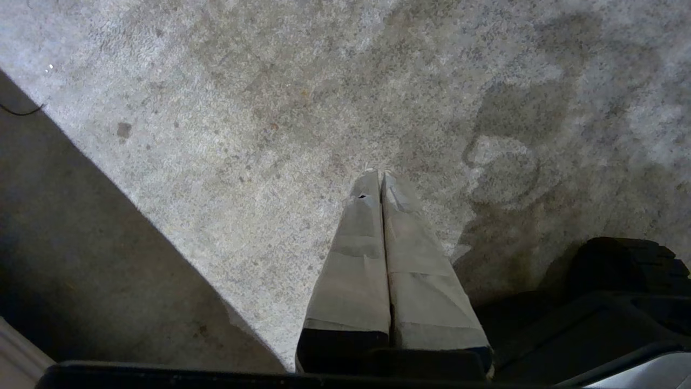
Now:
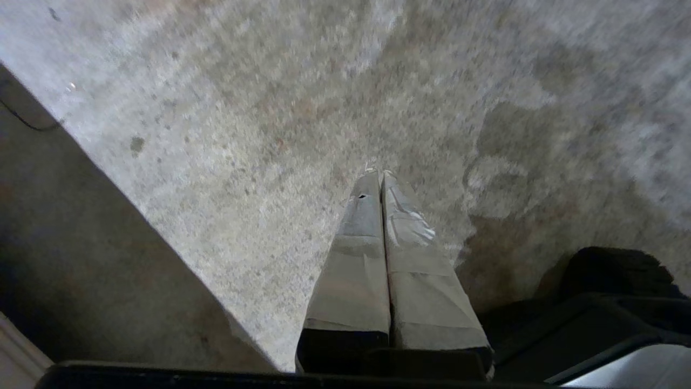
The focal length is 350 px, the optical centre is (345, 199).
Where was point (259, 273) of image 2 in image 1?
[256, 263]
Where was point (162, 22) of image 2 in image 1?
out of view
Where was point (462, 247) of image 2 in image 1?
[466, 236]
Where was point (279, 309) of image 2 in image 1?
[277, 298]
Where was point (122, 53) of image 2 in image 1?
[102, 30]
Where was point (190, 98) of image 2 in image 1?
[178, 80]
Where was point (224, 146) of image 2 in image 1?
[216, 131]
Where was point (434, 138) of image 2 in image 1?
[439, 122]
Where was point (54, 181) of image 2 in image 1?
[40, 169]
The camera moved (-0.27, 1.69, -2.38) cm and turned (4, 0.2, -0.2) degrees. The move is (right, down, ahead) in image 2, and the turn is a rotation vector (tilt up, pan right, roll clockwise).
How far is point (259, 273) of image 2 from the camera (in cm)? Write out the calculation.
In image 1: (256, 263)
Lens distortion: small
Without the rotation = (256, 263) rotated by (-4, -0.2, 0.2) degrees = (253, 288)
Shift in y = 288 − 273 = 15 px
Pixels from centre = 288 − 199 = 89 px
Depth = (focal length × move down − pixels from centre × move ahead) / shift = (350 × 1.69 − 89 × (-2.38)) / 15 = (591.5 − (-211.82)) / 15 = 803.32 / 15 = 53.6 cm
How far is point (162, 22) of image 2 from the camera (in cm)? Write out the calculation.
In image 1: out of view, so can't triangulate
Depth ≈ 46.0 cm
